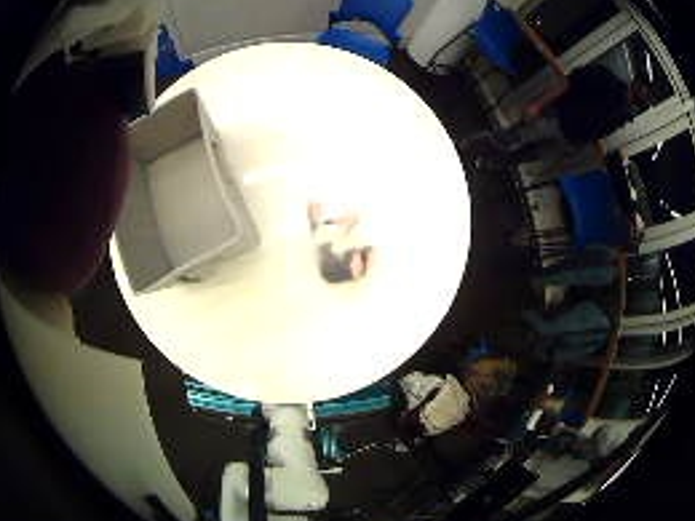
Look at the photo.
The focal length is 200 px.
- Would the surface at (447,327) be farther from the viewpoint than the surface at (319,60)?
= Yes
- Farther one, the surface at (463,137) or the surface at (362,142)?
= surface at (463,137)
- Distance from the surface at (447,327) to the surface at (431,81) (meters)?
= 2.36
